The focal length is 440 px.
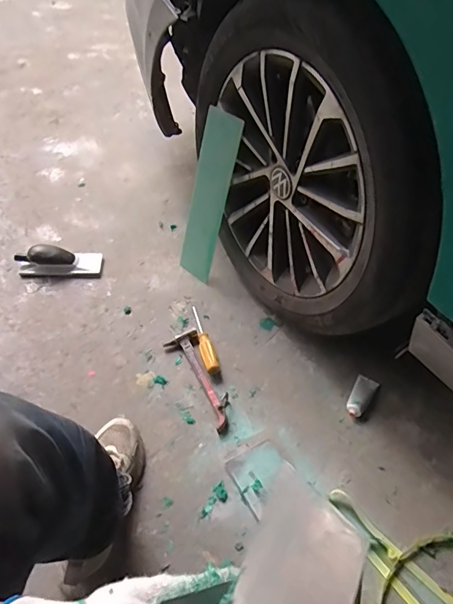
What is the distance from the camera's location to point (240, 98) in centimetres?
84.2

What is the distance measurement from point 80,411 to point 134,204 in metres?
0.65

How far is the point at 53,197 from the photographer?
1255mm

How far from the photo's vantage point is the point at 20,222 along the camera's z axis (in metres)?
1.19

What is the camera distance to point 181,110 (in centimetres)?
145.9

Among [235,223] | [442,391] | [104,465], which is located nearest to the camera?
[104,465]

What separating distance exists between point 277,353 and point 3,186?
92.8 cm

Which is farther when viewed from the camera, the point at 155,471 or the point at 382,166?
the point at 155,471

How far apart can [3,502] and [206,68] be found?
84.4 cm

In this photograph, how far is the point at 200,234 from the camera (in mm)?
1069

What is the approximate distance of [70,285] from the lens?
1.07 meters

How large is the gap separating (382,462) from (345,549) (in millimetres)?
653

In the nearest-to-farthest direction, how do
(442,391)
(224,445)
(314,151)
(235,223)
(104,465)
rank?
(104,465), (314,151), (224,445), (442,391), (235,223)

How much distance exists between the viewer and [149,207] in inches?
49.93

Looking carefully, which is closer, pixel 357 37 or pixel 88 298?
pixel 357 37

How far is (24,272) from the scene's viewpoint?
106.5 cm

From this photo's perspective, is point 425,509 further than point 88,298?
No

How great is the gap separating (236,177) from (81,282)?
0.45 m

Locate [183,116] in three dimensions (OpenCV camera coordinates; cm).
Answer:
(-14.4, -61.5, 146.4)

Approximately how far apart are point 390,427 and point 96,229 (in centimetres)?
88.2

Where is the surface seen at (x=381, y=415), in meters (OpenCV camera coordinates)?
(0.309, 0.227, 0.881)

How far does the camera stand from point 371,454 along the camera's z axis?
83.0 cm

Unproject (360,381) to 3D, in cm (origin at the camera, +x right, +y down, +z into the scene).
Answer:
(28.0, 16.6, 92.3)
